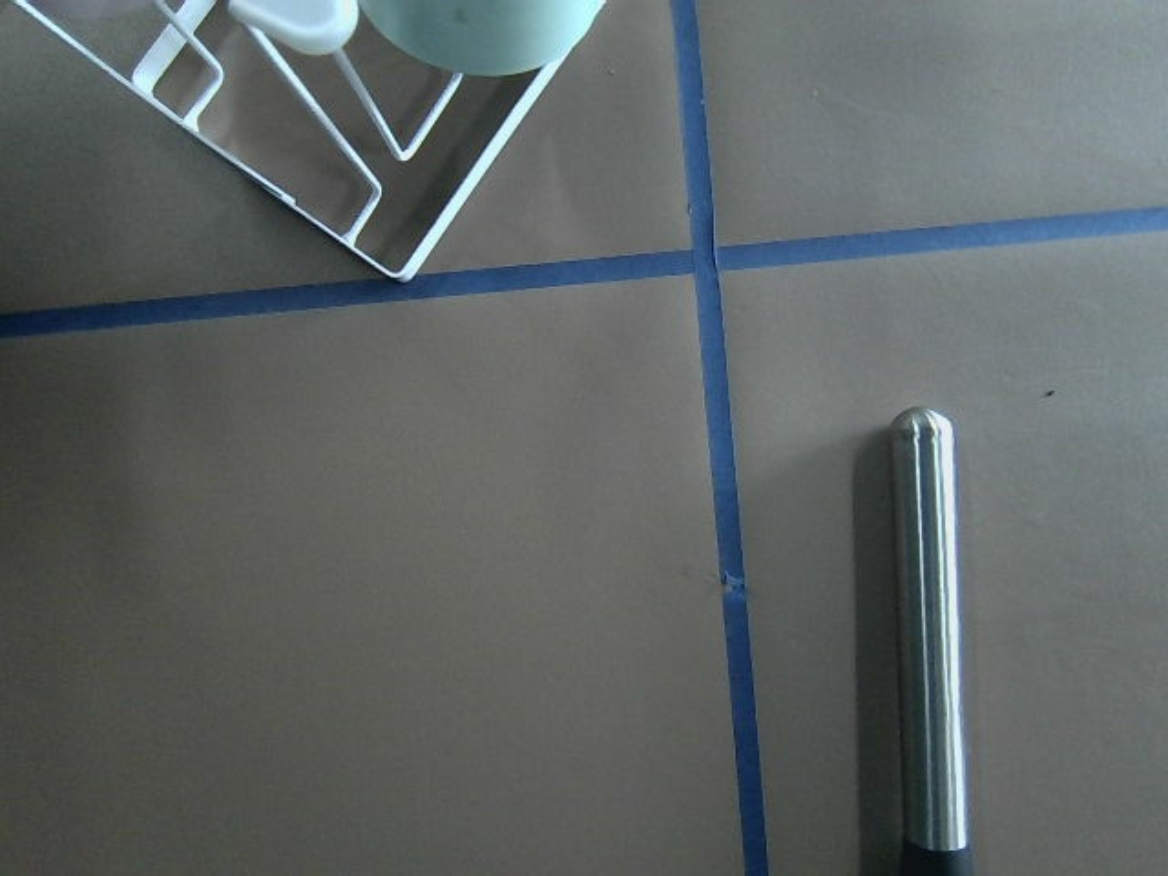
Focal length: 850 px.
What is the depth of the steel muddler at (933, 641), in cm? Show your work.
Physical size ≈ 2.4 cm
Edge pixels: (901, 642), (963, 641)
Size in the image = √((963 - 901)² + (642 - 641)²) = 62 px
Distance = focal length × physical size / size in the image = 850 × 2.4 / 62 = 32.9 cm
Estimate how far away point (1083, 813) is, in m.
0.351
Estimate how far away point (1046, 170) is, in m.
0.342
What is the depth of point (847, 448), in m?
0.346
